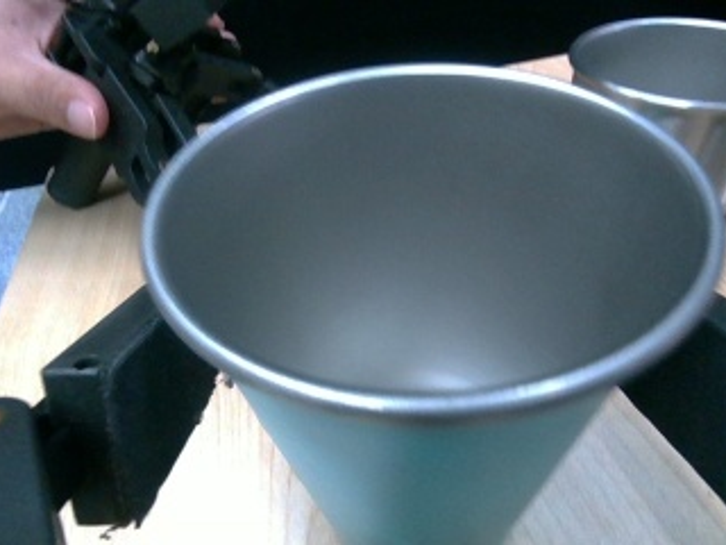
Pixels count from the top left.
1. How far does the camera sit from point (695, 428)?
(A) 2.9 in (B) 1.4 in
(A)
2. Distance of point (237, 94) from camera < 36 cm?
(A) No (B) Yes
(B)
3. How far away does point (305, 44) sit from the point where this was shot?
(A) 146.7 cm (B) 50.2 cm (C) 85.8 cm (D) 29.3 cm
(C)
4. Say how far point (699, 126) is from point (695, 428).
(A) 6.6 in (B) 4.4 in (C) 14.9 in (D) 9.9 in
(B)
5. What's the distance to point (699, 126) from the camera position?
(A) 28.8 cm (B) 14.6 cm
(B)
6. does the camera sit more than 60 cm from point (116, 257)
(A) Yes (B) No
(B)
